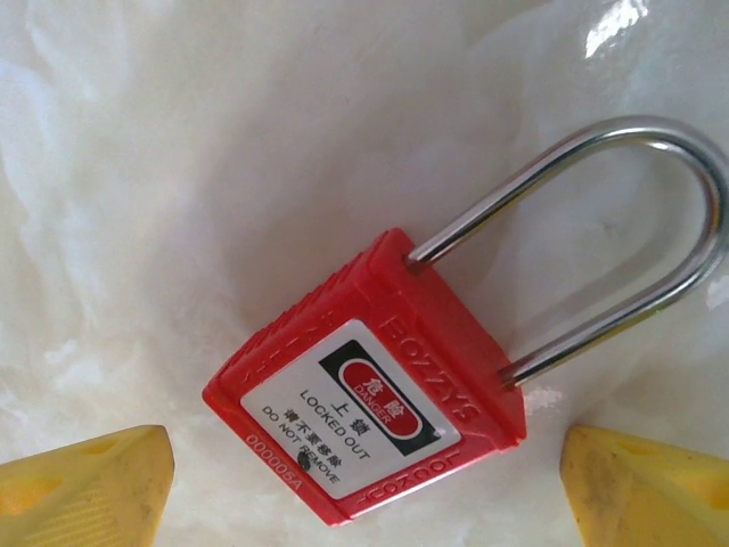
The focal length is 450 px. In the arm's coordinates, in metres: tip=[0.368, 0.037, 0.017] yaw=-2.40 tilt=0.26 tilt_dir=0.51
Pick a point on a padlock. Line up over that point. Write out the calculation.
Padlock: pixel (367, 419)
Going straight down, the gripper lands at: (367, 447)
Offset right in the picture ≈ 0.002 m
Offset up in the picture ≈ 0.017 m
Picture right, in the arm's axes = (cos(yaw), sin(yaw)) = (cos(-2.40), sin(-2.40)) = (-0.737, -0.675)
Picture up, in the arm's axes = (-sin(yaw), cos(yaw)) = (0.675, -0.737)
Move = offset right × picture right + offset up × picture up = 0.002 × (-0.737, -0.675) + 0.017 × (0.675, -0.737) = (0.010, -0.014) m
New position = tip + move = (0.368, 0.037) + (0.010, -0.014) = (0.378, 0.023) m
Length of the move = √(0.010² + (-0.014)²) = 0.017 m
Already lined up (within 0.02 m)? 0.017 < 0.02, so yes
